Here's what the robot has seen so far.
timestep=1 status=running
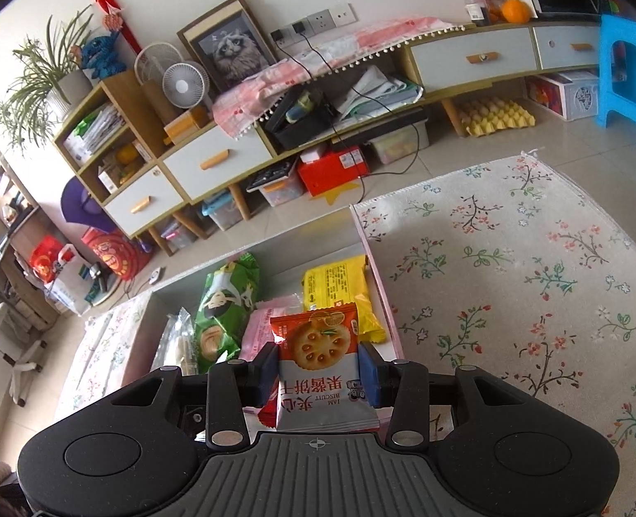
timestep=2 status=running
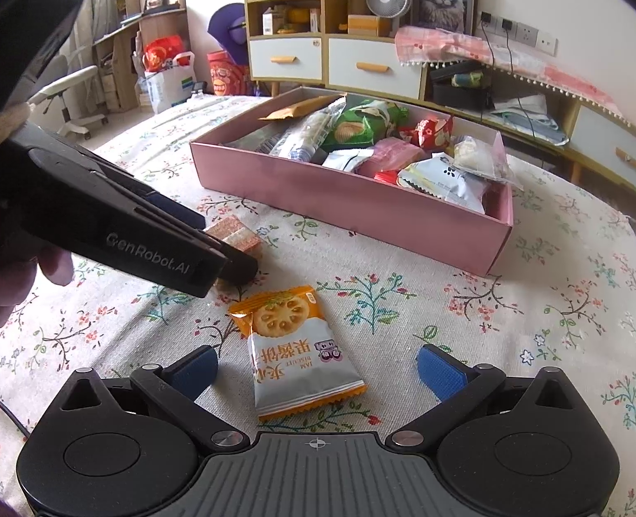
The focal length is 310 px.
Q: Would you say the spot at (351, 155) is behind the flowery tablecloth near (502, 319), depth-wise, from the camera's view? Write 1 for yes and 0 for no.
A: 1
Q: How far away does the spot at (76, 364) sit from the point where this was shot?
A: It's 13 cm away.
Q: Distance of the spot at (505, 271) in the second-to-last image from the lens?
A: Looks like 21 cm.
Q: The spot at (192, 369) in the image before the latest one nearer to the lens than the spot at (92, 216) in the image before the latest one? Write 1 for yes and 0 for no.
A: 1
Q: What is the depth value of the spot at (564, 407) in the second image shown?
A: That's 6 cm.
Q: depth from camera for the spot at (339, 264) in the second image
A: Approximately 19 cm.
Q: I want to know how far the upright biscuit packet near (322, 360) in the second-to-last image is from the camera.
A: The camera is 12 cm from the upright biscuit packet near (322, 360) in the second-to-last image.
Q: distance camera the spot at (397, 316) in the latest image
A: Around 16 cm.
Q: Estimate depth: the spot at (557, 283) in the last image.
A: The camera is 18 cm from the spot at (557, 283) in the last image.
